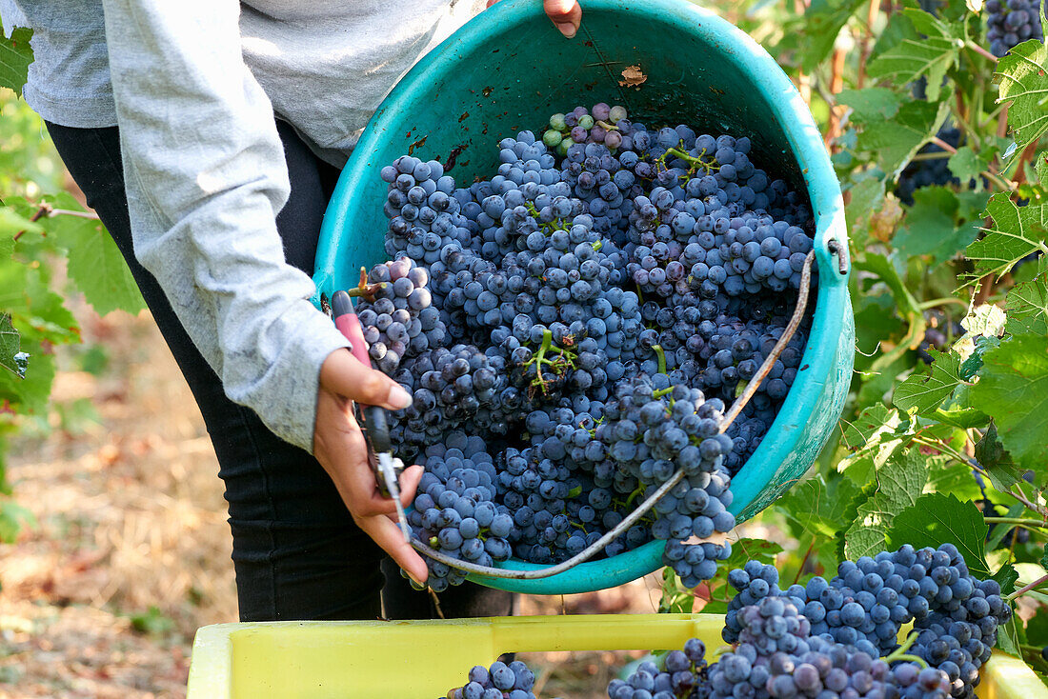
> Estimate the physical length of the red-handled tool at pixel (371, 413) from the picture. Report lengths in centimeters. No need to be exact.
~16 centimeters
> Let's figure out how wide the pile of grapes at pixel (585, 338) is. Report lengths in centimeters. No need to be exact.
~30 centimeters
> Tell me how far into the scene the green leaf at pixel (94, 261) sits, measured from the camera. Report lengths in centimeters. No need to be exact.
~145 centimeters
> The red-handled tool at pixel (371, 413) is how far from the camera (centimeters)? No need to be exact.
~86 centimeters
